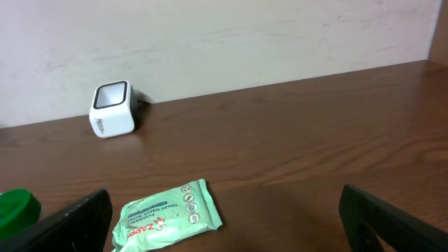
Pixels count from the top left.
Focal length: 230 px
**Question:** Is the claim 'the wipes pack is nearer the camera than the scanner' false?
**Answer:** no

**Question:** Would the NumPy slice img[:, img.shape[1] // 2:] include the scanner?
**Answer:** no

**Question:** Once the picture is rotated 180 degrees, which would have the larger top-origin y pixel value, the scanner or the wipes pack?
**Answer:** the scanner

